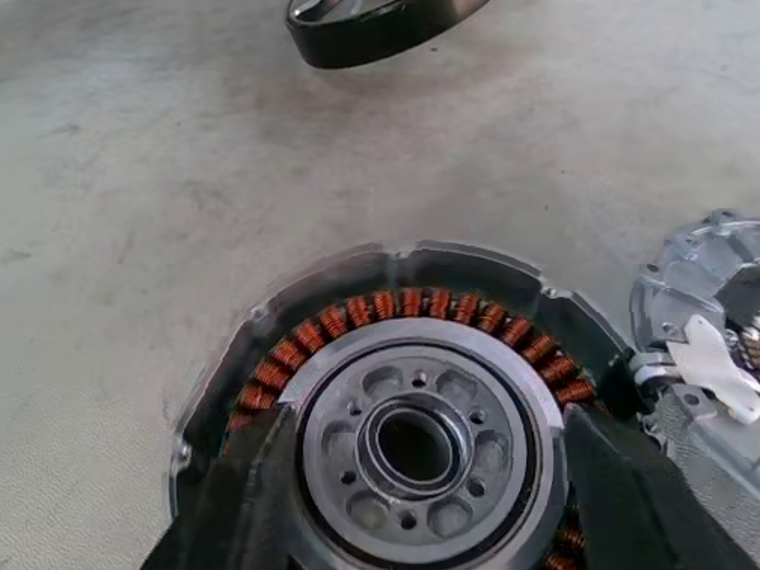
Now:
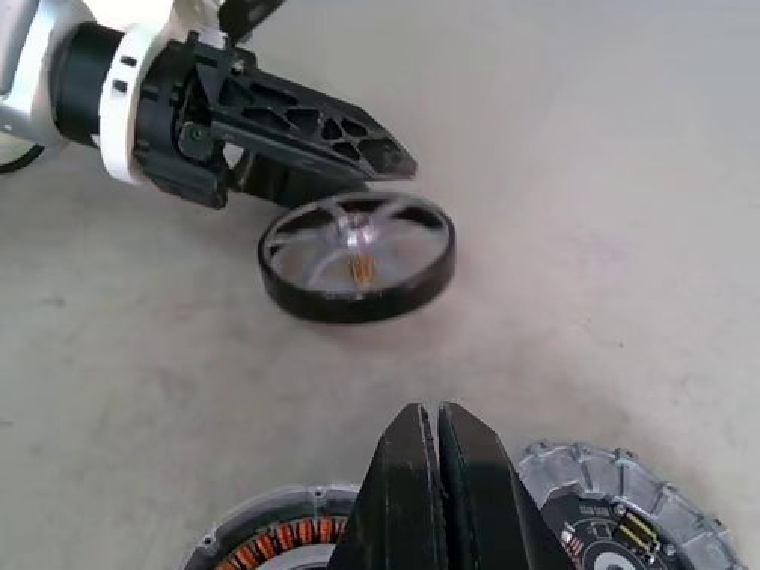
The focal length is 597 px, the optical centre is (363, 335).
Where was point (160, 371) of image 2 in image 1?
[189, 184]
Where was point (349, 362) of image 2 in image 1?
[413, 147]
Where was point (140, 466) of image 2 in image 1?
[174, 285]
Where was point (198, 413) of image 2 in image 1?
[236, 223]
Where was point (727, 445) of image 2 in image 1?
out of view
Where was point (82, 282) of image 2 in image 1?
[93, 105]
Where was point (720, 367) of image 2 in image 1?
out of view
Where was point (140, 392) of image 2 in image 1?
[168, 208]
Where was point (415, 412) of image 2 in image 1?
on the gripper
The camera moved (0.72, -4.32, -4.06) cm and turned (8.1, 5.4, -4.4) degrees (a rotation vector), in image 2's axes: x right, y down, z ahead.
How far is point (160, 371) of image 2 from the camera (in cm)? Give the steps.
Same point in image 1: (189, 184)
Lens distortion: small
With the camera's turn undone = (189, 184) rotated by (-8.1, -5.4, 4.4) degrees = (141, 253)
Disparity in y = 253 − 371 = -118 px
Pixels from centre = 253 − 335 = -82 px
Depth = (focal length × move down − pixels from centre × move ahead) ÷ disparity = (597 × (-4.32) − (-82) × (-4.06)) ÷ (-118) = (-2579.04 − 332.92) ÷ (-118) = -2911.96 ÷ (-118) = 24.7 cm
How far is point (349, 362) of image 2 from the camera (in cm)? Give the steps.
Same point in image 1: (413, 147)
Lens distortion: small
With the camera's turn undone = (413, 147) rotated by (-8.1, -5.4, 4.4) degrees = (366, 239)
Disparity in y = 239 − 362 = -123 px
Pixels from centre = 239 − 335 = -96 px
Depth = (focal length × move down − pixels from centre × move ahead) ÷ disparity = (597 × (-4.32) − (-96) × (-4.06)) ÷ (-123) = (-2579.04 − 389.76) ÷ (-123) = -2968.8 ÷ (-123) = 24.1 cm
